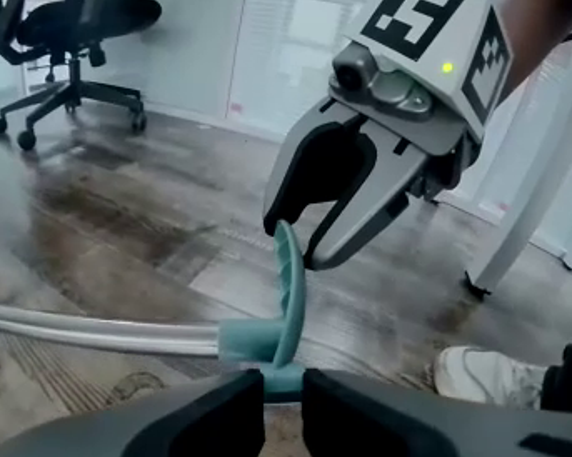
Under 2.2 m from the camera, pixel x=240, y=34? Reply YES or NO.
YES
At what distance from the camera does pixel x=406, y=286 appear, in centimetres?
43.1
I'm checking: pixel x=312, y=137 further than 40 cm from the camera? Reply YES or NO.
NO
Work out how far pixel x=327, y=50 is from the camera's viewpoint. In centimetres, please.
86.0
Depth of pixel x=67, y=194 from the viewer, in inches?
16.9
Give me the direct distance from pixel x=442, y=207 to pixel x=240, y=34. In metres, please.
1.057
